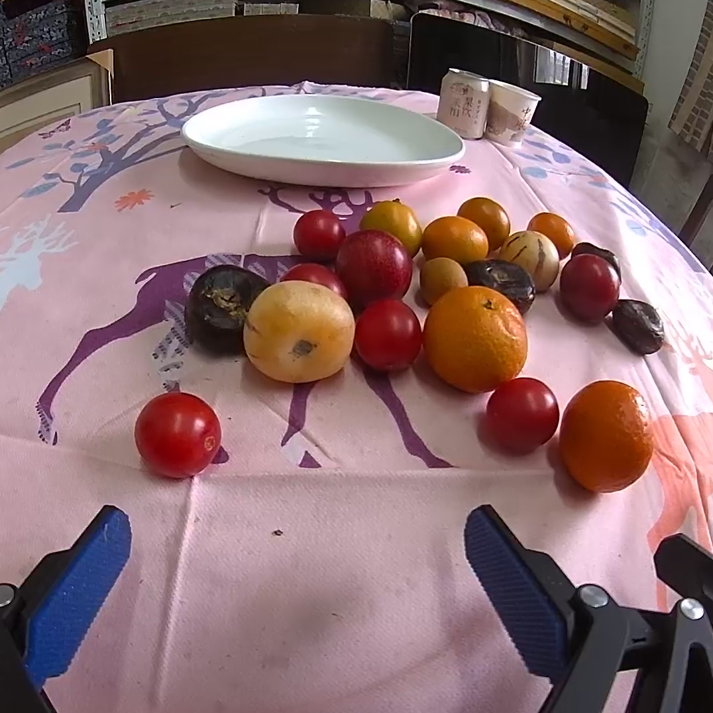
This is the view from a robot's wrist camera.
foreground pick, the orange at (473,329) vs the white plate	the orange
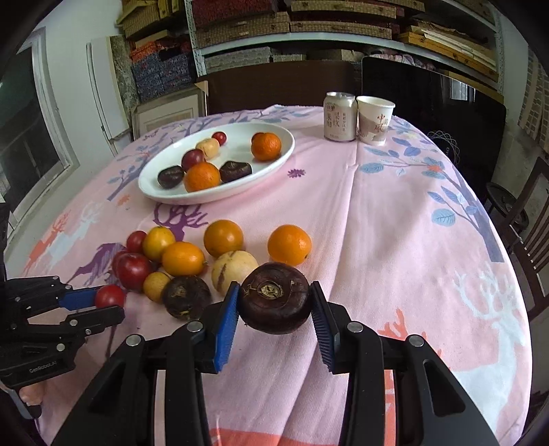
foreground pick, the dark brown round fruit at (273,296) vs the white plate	the dark brown round fruit
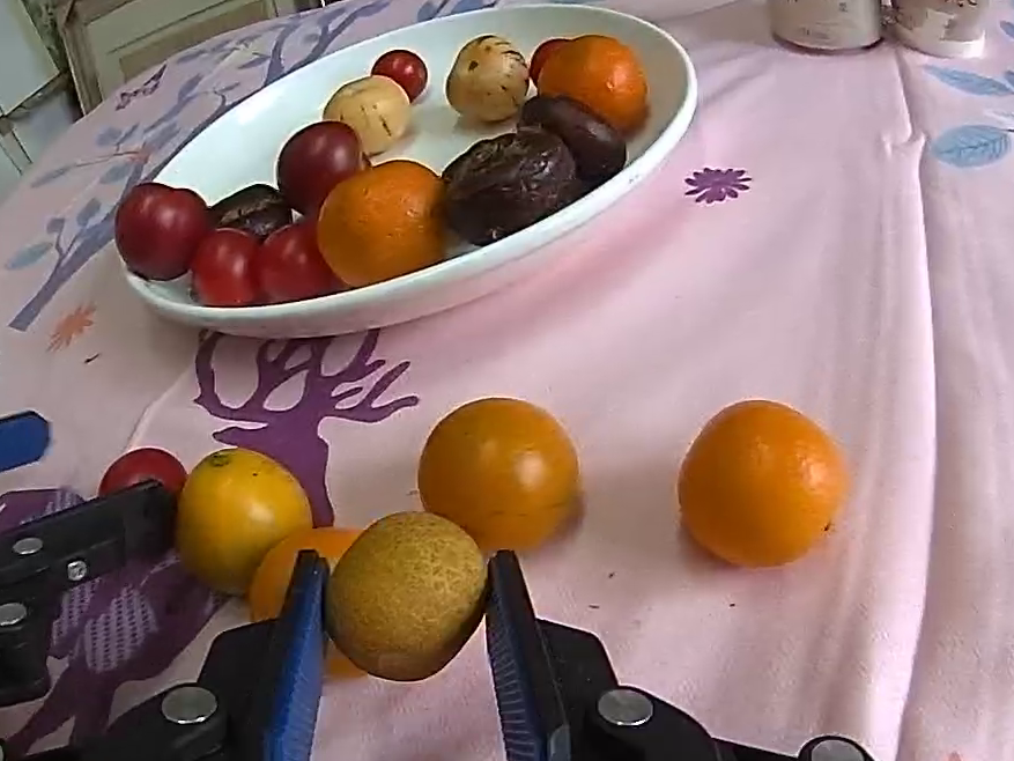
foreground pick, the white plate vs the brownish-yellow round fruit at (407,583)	the brownish-yellow round fruit
